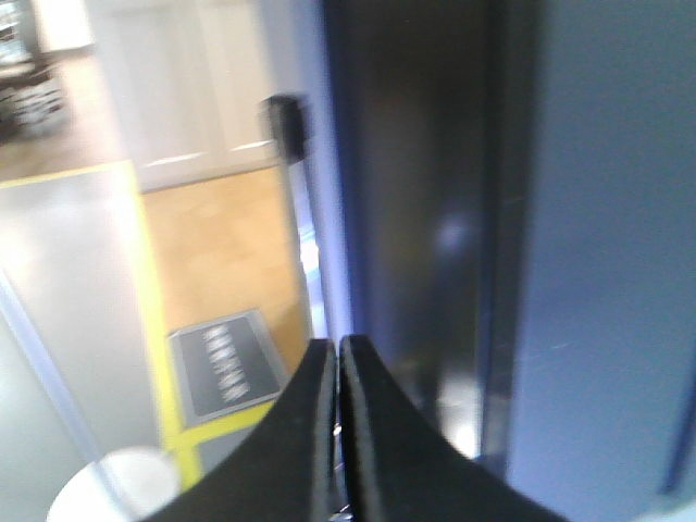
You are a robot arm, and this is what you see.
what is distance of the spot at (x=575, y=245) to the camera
66 centimetres

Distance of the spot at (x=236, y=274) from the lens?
204 centimetres

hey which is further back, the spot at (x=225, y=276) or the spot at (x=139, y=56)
the spot at (x=139, y=56)

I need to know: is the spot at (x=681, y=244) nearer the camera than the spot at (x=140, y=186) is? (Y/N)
Y

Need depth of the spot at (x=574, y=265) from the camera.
68 centimetres

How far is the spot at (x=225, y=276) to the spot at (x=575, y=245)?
155 centimetres

